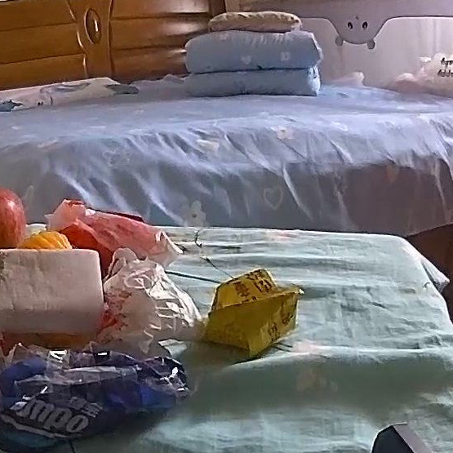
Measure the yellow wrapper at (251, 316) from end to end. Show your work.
Physical size ≈ 5.7 cm
Edges: (240, 351), (267, 271)
Size in pixels = sqrt((267 - 240)^2 + (351 - 271)^2) = 84 px
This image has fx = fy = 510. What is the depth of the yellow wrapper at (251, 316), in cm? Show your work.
Depth = focal length * physical size / size in pixels = 510 * 5.7 / 84 = 34.6 cm
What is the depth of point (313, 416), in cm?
26.9
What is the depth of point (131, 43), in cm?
257.4
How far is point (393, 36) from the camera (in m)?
1.881
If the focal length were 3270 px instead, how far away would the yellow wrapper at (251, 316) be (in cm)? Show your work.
Depth = focal length * physical size / size in pixels = 3270 * 5.7 / 84 = 221.9 cm
